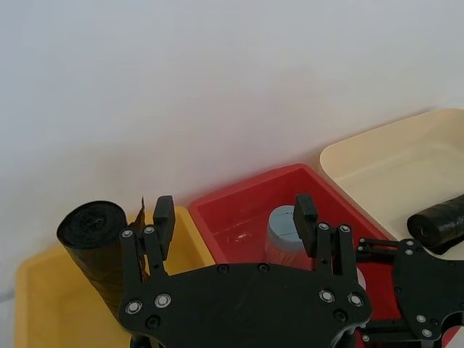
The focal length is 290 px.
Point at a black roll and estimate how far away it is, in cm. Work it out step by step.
Pixel: (438, 222)
Endpoints: (433, 206), (450, 248)
Size in pixels = sqrt((450 - 433)**2 + (248 - 206)**2) = 45 px
Physical size ~ 6.3 cm
Distance from the camera = focal length * physical size / size in pixels = 290 * 6.3 / 45 = 40.6 cm
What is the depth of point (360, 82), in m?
0.413
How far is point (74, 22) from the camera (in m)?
0.214
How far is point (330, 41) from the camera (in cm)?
34.5
